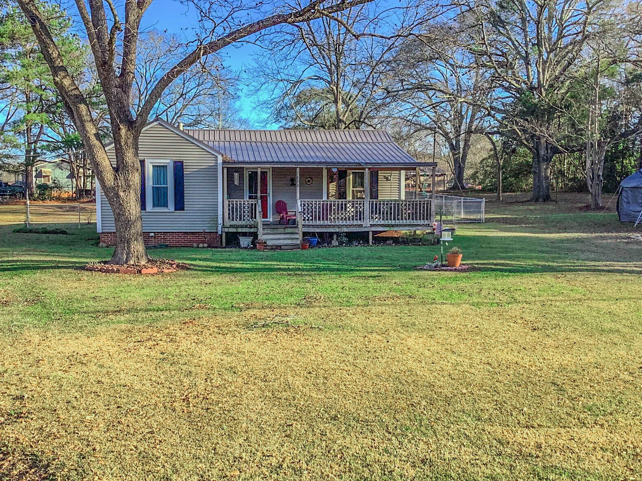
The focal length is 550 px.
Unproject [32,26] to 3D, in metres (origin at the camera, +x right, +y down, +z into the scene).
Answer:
(-5.46, -4.06, 10.40)

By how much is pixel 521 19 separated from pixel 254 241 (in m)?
22.4

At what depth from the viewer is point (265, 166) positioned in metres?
17.2

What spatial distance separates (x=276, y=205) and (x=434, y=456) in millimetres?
14838

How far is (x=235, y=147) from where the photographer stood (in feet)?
64.1

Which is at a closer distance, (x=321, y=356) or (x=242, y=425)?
(x=242, y=425)

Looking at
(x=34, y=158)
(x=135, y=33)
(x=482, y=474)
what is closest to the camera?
(x=482, y=474)

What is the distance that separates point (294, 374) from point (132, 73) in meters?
8.18

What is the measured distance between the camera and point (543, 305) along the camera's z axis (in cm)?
815

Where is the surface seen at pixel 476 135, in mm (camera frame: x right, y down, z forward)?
(13787, -9316, 50040)

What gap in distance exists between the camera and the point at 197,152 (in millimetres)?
16703

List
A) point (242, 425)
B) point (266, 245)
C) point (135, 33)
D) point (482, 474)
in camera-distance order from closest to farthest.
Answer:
point (482, 474) → point (242, 425) → point (135, 33) → point (266, 245)

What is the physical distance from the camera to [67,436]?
381cm

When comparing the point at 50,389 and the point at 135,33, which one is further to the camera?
the point at 135,33

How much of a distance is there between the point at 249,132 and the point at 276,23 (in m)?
11.5

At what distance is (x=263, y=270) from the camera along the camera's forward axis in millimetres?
11745

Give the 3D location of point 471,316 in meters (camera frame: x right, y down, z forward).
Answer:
(2.01, 1.02, 7.47)

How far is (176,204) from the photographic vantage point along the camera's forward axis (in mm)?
16560

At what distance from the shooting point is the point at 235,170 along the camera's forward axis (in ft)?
62.3

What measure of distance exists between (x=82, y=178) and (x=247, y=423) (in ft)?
163

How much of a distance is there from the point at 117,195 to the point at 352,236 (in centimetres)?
889

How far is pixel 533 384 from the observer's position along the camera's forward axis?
196 inches

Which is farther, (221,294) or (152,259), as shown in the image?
(152,259)
